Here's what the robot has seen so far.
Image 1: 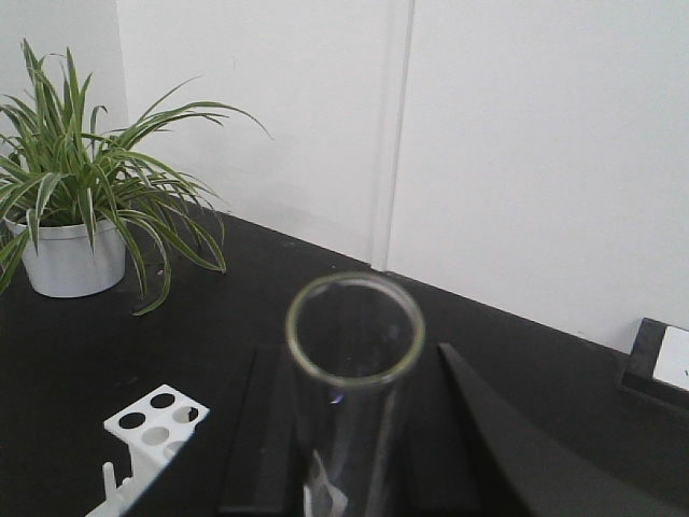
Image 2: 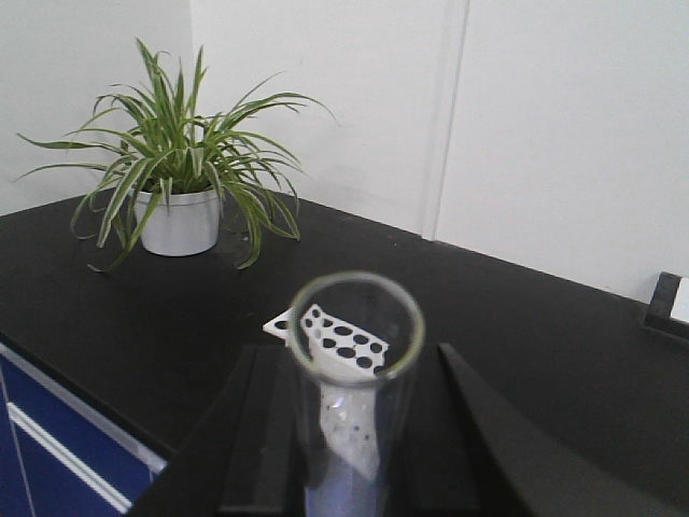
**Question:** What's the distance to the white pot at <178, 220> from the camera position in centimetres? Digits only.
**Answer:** 95.4

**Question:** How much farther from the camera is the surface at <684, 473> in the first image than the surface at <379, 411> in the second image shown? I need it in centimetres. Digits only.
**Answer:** 50.9

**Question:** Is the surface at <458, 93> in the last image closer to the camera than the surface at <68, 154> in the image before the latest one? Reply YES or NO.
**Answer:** NO

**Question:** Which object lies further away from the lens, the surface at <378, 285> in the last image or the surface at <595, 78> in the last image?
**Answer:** surface at <595, 78> in the last image

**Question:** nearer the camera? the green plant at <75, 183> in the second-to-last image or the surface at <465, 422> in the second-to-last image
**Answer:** surface at <465, 422> in the second-to-last image

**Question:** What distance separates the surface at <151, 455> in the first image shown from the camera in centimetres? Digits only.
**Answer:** 45.3

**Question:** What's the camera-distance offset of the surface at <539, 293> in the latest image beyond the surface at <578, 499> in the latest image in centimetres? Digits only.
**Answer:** 89.9

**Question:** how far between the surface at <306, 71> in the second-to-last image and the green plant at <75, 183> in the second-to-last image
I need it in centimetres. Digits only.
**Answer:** 43.4

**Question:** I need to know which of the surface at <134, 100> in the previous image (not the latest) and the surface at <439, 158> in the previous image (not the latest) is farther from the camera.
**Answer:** surface at <134, 100> in the previous image (not the latest)

